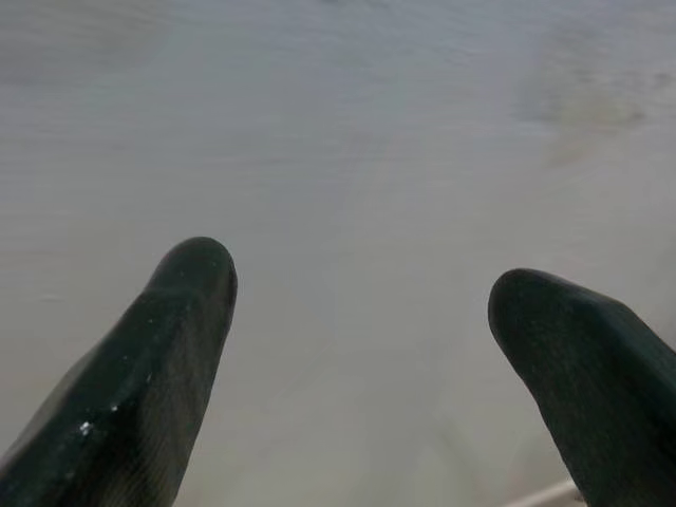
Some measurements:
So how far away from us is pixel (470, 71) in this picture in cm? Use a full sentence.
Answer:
The distance from the camera to pixel (470, 71) is 22.2 cm.
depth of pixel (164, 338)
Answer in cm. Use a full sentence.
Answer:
Measured from the camera, pixel (164, 338) is 6.3 cm away.
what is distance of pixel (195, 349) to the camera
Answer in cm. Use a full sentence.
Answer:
In camera coordinates, pixel (195, 349) has a depth of 7.3 cm.
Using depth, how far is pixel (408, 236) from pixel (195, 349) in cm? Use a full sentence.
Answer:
Measured in 3D, the distance from pixel (408, 236) to pixel (195, 349) is 21.5 cm.
